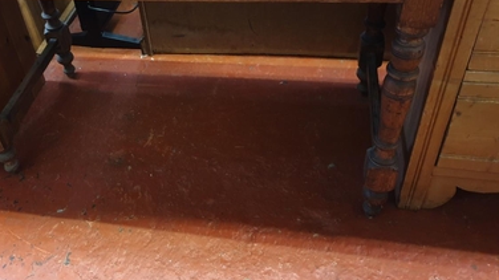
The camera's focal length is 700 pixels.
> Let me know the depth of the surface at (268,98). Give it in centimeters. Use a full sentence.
The distance between the lens and the surface at (268,98) is 193.0 cm.
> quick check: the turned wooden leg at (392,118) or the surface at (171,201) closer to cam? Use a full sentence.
Comparing how far the turned wooden leg at (392,118) and the surface at (171,201) are from the camera, the nearer is the turned wooden leg at (392,118).
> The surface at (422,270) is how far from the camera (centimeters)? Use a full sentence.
From the lens, the surface at (422,270) is about 146.0 cm away.
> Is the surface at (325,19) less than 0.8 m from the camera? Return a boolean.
false
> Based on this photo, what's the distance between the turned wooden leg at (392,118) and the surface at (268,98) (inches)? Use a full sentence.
Measured in 3D, the distance from the turned wooden leg at (392,118) to the surface at (268,98) is 23.1 in.
